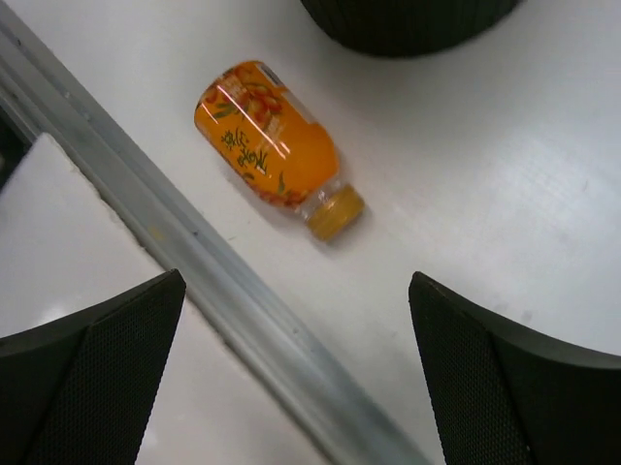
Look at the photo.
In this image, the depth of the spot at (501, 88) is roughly 239 mm.
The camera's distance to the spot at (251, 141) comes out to 221 mm.
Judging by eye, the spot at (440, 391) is 116 mm from the camera.
